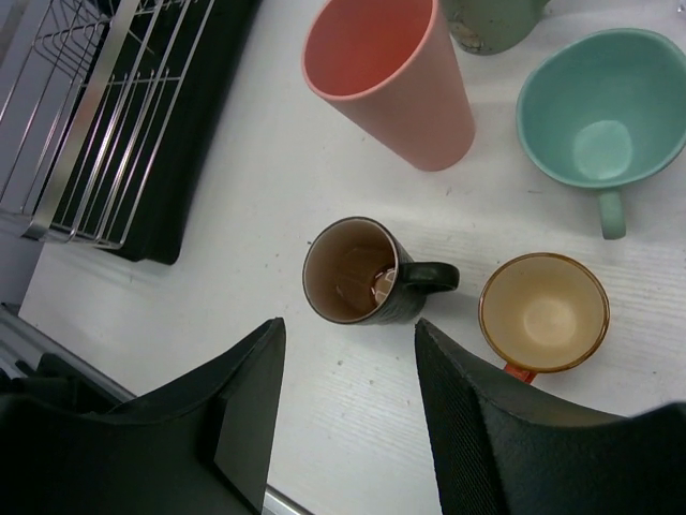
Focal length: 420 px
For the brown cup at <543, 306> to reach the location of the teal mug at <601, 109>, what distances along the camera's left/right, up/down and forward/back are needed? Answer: right 0.042m, up 0.127m, forward 0.007m
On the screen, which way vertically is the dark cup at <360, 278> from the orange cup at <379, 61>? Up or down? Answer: down
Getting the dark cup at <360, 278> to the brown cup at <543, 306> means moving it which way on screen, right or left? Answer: right
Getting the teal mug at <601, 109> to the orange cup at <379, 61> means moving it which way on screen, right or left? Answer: left
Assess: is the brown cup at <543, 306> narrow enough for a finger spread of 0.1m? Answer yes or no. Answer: yes
